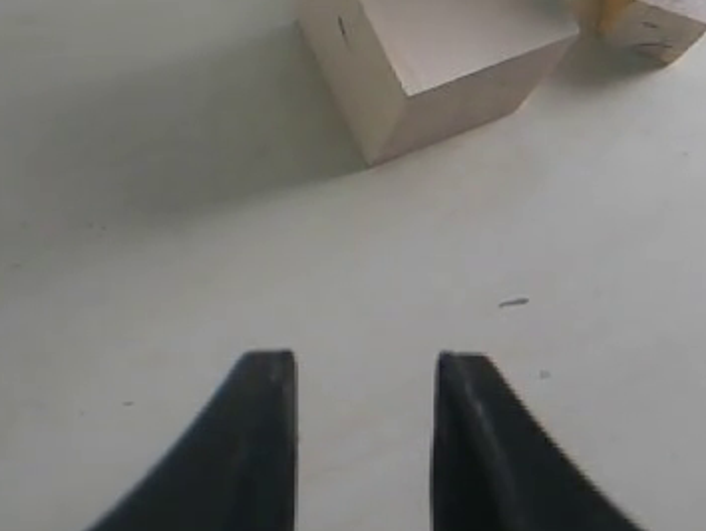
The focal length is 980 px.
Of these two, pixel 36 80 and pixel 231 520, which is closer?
pixel 231 520

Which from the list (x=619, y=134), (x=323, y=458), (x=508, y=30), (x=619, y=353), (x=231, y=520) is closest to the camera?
(x=231, y=520)

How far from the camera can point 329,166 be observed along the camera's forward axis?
0.428 m

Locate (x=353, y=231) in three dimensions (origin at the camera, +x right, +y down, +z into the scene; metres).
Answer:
(0.000, -0.015, 0.422)

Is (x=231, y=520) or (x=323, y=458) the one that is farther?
(x=323, y=458)

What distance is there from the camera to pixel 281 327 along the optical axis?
1.331ft

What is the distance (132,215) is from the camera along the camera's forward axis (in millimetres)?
408

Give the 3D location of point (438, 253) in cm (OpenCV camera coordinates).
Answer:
(3.7, -0.5, 42.5)

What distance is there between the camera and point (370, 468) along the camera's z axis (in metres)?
0.397

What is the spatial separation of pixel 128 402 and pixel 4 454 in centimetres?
4.7

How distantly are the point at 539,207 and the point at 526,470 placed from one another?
1.168 ft

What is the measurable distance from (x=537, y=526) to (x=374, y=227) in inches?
13.51

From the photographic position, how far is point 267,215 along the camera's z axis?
1.370 ft

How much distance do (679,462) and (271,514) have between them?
33.7 centimetres

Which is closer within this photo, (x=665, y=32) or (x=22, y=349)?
(x=22, y=349)

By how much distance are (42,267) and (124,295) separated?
3.4 cm

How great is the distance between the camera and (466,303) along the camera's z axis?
42.1 centimetres

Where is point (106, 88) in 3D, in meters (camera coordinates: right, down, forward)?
(-0.107, -0.077, 0.421)

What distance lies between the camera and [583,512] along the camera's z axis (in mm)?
84

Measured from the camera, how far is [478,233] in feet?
1.411

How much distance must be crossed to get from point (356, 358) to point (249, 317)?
0.155 feet

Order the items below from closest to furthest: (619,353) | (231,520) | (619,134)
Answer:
(231,520) → (619,353) → (619,134)

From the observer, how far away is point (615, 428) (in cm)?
41.6
